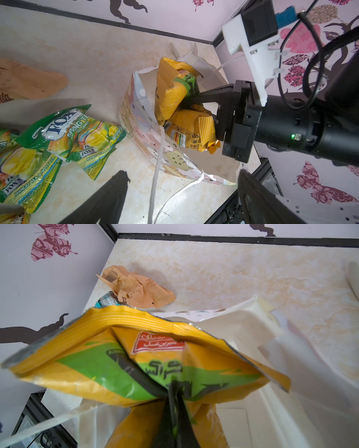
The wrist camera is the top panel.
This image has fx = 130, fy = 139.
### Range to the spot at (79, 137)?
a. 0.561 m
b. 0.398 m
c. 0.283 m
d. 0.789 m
c

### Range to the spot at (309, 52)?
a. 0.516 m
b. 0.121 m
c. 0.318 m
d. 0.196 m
a

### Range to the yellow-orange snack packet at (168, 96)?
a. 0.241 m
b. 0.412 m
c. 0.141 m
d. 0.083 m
c

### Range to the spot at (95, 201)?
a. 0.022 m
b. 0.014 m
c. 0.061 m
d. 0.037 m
c

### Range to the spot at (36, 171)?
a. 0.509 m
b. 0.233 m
b

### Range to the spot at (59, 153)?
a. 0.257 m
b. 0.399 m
a

